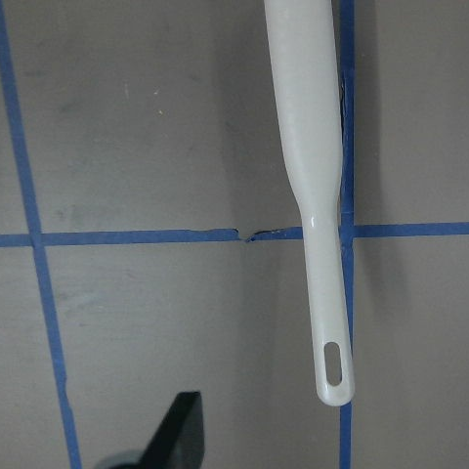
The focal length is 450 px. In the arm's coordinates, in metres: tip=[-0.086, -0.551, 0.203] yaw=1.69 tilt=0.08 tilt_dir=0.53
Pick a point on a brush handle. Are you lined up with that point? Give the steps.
Brush handle: pixel (300, 33)
Where the gripper would land: (317, 289)
Offset right in the image ~ -0.007 m
Offset up in the image ~ 0.156 m
Image right, in the arm's axes = (cos(yaw), sin(yaw)) = (cos(1.69), sin(1.69)) = (-0.119, 0.993)
Image up, in the arm's axes = (-sin(yaw), cos(yaw)) = (-0.993, -0.119)
Move = offset right * image right + offset up * image up = -0.007 * (-0.119, 0.993) + 0.156 * (-0.993, -0.119) = (-0.154, -0.026) m
Target = tip + move = (-0.086, -0.551) + (-0.154, -0.026) = (-0.240, -0.577) m
Distance to move = sqrt((-0.154)**2 + (-0.026)**2) = 0.156 m
Lined up (within 0.02 m)? 0.156 >= 0.02, so no
